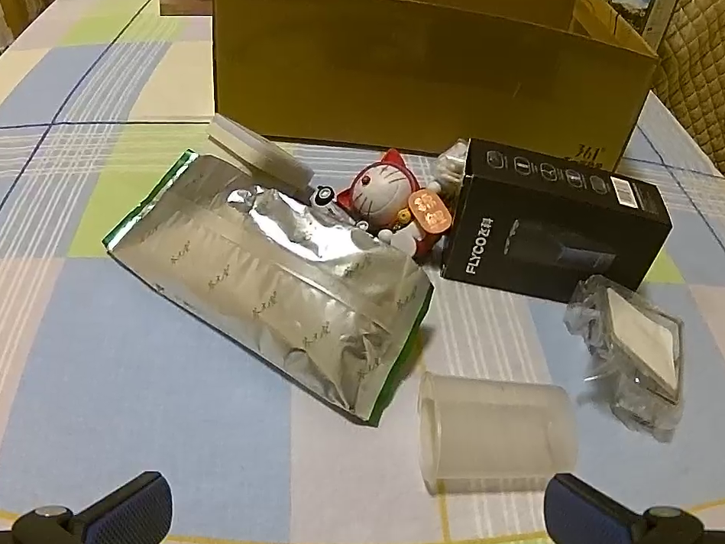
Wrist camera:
the on-screen vertical direction for getting the open cardboard box at 428,61 to the black carton at 558,222 is down
Sliding the open cardboard box at 428,61 over to the foil pouch would move it in the image in this vertical direction: down.
To reach the frosted plastic cup, the foil pouch would have to move horizontally in the image, toward the right.
With the foil pouch as the reference, the red cat figurine lies to the right in the picture.
direction to move the black carton at 558,222 to reach the open cardboard box at 428,61, left or right: left
Vertical direction in the photo, the black carton at 558,222 to the frosted plastic cup: down.
